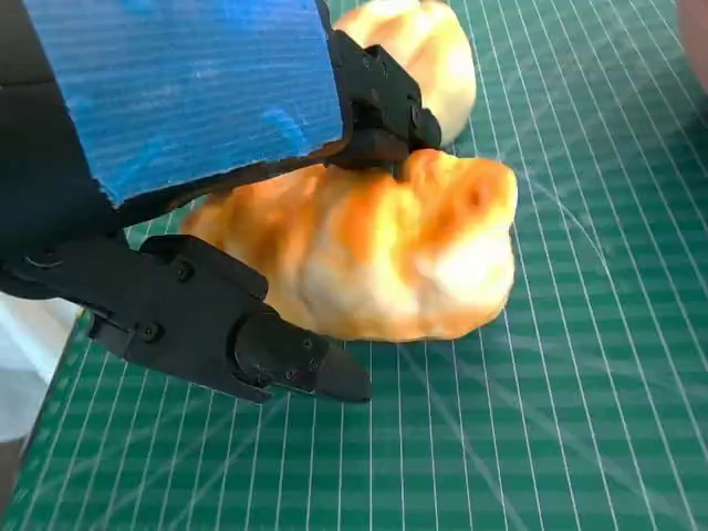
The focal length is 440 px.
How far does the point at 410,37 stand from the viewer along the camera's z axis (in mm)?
161

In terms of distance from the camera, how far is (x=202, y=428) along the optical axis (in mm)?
150

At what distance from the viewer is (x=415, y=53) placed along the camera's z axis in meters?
0.16

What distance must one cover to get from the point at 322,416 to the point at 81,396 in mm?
95

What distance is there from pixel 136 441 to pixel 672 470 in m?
0.17

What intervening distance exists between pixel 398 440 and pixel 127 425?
0.319ft

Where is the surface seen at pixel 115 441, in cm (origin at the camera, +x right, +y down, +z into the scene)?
(-8.4, 6.2, 15.2)

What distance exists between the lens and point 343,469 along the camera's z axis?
13.6cm

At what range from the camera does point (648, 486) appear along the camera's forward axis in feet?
0.40

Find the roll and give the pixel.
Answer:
[386, 260]

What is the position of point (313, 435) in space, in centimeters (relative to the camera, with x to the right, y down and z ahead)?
(-1.3, 5.5, 14.3)

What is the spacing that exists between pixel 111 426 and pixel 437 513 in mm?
117

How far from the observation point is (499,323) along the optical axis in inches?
6.07

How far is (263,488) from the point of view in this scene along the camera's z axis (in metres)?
0.14

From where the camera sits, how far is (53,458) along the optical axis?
0.500 ft
